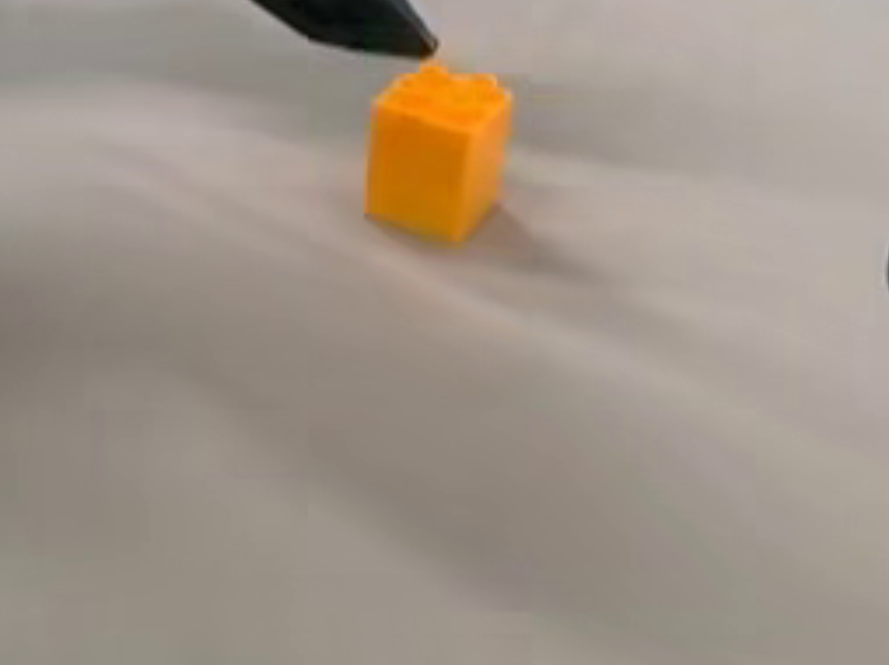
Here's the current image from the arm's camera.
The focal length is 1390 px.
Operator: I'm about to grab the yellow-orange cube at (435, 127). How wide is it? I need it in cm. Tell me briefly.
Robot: The yellow-orange cube at (435, 127) is approximately 3.7 centimeters in width.
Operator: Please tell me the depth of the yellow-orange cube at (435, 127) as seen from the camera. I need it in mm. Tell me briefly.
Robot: The yellow-orange cube at (435, 127) lies at roughly 368 millimeters from the camera.
